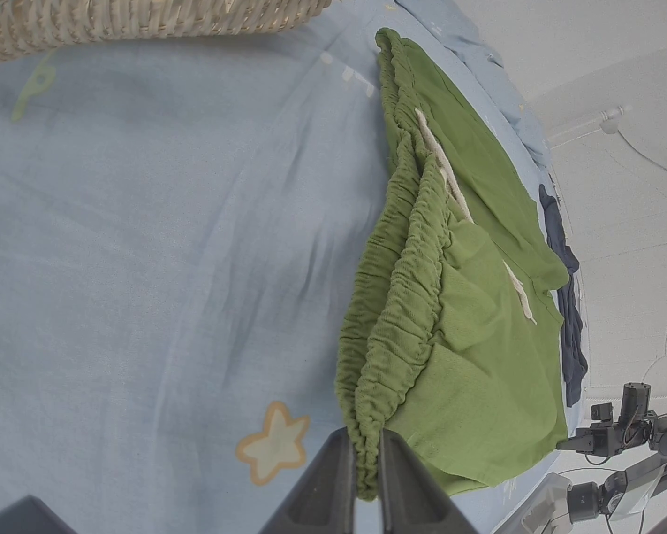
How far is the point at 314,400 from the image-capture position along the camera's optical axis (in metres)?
0.099

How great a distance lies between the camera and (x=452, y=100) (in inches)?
10.03

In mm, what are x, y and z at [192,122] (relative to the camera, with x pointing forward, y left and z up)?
(102, 68, 70)

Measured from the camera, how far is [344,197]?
139 mm

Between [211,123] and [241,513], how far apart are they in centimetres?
17.4

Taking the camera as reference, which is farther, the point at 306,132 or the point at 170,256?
the point at 306,132

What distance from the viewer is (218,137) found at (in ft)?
0.353

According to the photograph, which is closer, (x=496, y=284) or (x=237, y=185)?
(x=237, y=185)

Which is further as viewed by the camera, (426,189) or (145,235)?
(426,189)

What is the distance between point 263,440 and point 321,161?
142mm

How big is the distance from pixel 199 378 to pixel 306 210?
89 mm

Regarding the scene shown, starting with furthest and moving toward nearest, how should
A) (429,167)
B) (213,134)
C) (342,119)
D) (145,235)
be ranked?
(342,119), (429,167), (213,134), (145,235)

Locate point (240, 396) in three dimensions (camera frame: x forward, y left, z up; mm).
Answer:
(85, 38, -49)

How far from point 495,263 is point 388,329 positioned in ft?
0.325

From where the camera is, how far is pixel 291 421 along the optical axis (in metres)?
0.091

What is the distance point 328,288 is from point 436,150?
11.4 centimetres

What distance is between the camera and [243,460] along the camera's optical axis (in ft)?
0.250

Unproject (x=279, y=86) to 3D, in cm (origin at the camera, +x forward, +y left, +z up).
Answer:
(13.5, 3.6, 11.2)

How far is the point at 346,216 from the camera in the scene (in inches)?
5.39

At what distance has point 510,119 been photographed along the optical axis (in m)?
0.570

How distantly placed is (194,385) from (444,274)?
0.385ft

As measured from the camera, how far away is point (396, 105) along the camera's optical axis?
16.0 centimetres

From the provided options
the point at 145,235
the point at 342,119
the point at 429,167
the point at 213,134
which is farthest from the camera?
the point at 342,119
